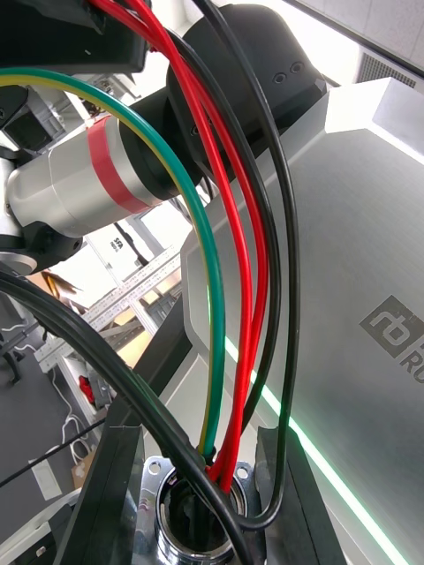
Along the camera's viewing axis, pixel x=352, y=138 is 0.15 m out.
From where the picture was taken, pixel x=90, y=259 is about 3.42 m away.
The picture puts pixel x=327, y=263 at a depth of 0.14 m.
